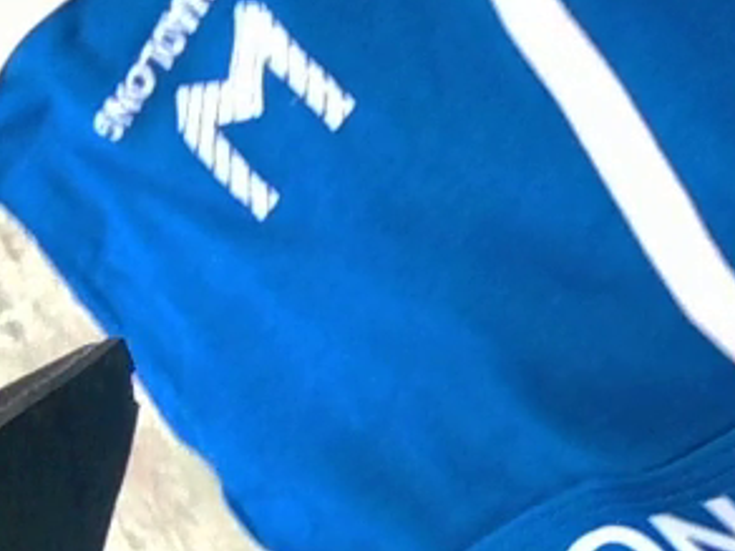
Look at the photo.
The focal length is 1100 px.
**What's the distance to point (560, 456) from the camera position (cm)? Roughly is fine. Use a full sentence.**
The range from the camera to point (560, 456) is 19 centimetres.

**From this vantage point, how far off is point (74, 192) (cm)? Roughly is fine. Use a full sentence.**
The estimated depth of point (74, 192) from the camera is 24 centimetres.

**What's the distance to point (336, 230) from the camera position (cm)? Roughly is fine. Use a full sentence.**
The camera is separated from point (336, 230) by 20 centimetres.

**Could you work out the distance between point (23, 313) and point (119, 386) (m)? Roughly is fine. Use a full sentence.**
The estimated distance from point (119, 386) to point (23, 313) is 0.14 metres.

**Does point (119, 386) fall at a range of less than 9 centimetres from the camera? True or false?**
false

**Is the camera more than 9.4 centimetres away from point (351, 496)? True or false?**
true

